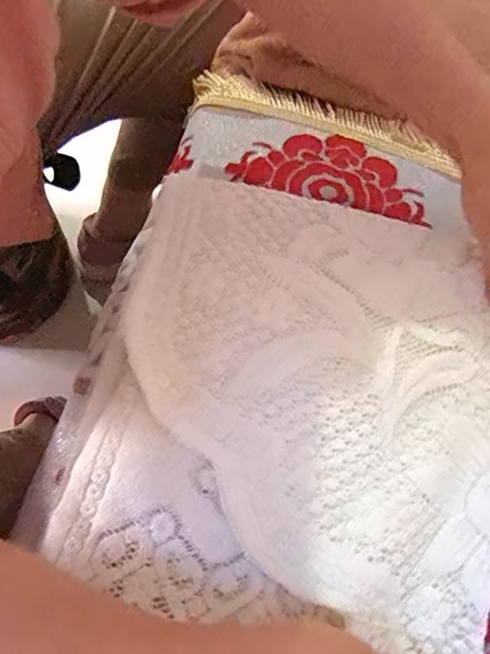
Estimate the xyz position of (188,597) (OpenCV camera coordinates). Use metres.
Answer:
(-0.038, 0.181, 0.327)

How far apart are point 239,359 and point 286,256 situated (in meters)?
0.093

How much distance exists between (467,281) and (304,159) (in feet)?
0.570

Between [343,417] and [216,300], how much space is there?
0.129 m

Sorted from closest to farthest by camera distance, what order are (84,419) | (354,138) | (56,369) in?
1. (84,419)
2. (354,138)
3. (56,369)

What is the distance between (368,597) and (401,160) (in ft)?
1.191

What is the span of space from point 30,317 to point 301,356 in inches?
21.98

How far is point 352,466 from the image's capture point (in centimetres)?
35.7

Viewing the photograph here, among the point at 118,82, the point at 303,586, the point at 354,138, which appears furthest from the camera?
the point at 118,82

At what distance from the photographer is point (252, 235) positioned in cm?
40.1

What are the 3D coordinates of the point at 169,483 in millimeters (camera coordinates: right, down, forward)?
(-53, 109, 343)

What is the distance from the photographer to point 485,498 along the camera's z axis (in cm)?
35.8

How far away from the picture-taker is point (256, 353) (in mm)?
373

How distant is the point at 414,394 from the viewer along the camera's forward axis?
0.381 meters

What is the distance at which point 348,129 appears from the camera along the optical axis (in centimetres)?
47.3

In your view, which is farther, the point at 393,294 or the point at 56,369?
the point at 56,369

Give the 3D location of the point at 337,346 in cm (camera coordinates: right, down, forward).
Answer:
(7.0, 1.5, 38.1)

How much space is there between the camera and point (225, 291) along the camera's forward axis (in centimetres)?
38.8

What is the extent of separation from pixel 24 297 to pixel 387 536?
1.958ft

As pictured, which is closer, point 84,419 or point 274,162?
point 84,419

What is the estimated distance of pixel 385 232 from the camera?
1.344 feet

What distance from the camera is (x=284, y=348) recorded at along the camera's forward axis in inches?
14.79
